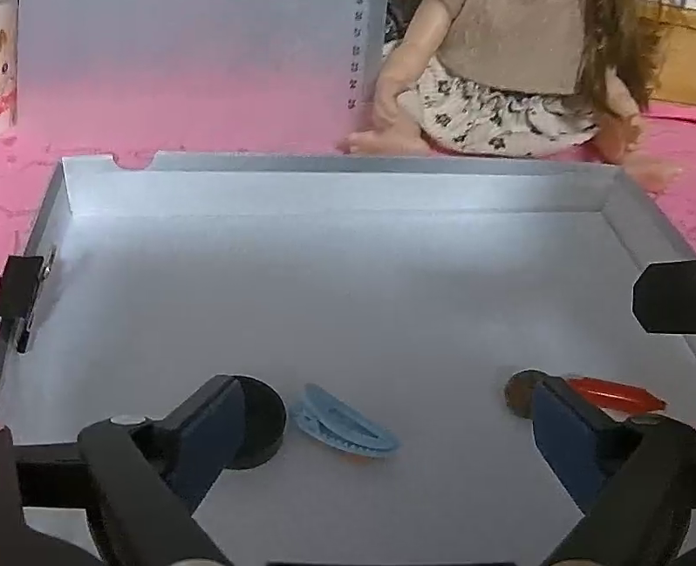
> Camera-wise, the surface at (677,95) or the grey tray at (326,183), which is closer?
grey tray at (326,183)
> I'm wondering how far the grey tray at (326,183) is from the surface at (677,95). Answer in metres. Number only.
0.359
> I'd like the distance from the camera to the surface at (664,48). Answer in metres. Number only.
0.463
